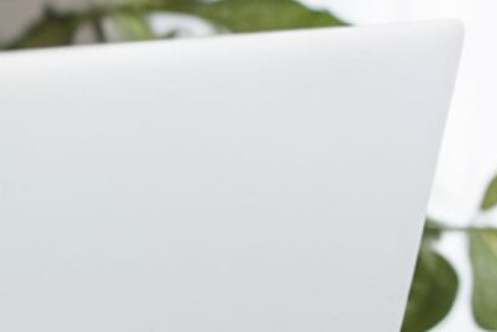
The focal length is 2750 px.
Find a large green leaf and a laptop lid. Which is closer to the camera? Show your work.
Large green leaf: at (252, 11), depth ≈ 303.4 cm
Laptop lid: at (159, 289), depth ≈ 124.9 cm
Depths: 124.9 < 303.4
Closer: laptop lid
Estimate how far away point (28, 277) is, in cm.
118.7
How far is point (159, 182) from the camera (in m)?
1.22
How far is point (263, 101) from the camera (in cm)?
125.8
